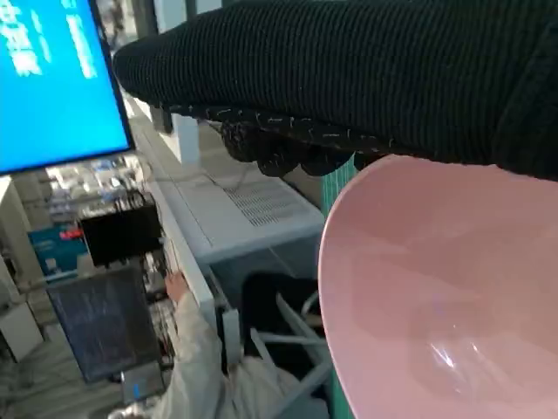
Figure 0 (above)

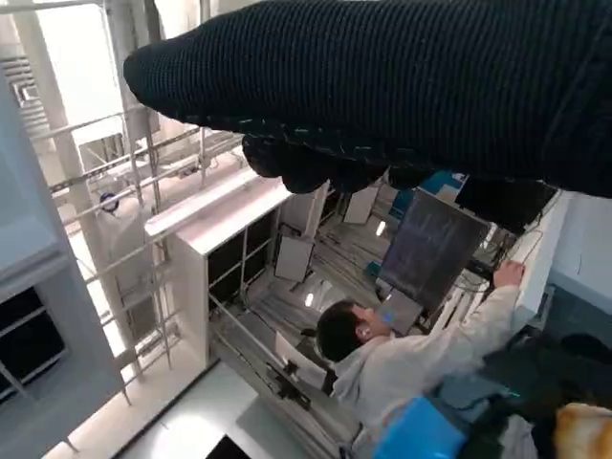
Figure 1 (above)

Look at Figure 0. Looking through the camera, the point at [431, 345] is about 17.0 cm away.
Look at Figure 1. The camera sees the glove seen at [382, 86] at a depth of 6.1 cm.
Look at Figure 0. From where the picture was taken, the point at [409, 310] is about 17.0 cm away.
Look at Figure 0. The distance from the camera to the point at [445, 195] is 13.5 cm.
